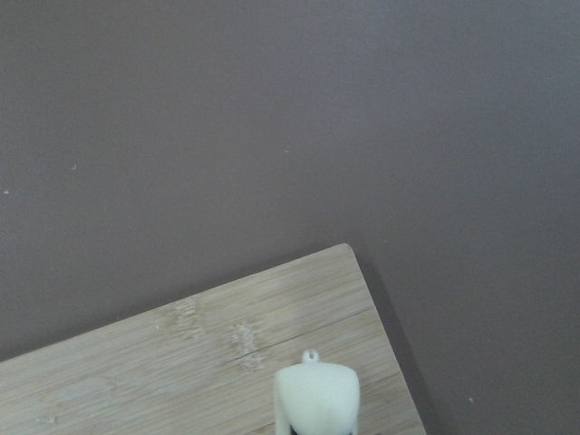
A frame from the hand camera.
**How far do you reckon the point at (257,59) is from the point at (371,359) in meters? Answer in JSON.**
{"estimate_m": 0.180}

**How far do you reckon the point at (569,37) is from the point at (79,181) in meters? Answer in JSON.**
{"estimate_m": 0.314}

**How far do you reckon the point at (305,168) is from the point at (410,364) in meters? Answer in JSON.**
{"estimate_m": 0.117}

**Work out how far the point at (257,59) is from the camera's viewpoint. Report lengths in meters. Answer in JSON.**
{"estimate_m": 0.253}

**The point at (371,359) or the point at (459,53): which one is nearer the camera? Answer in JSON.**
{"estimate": "point at (371,359)"}

